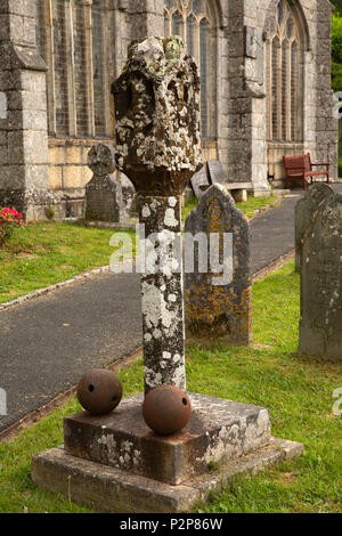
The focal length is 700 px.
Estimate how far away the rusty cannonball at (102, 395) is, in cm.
414.1
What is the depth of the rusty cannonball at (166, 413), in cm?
371.6
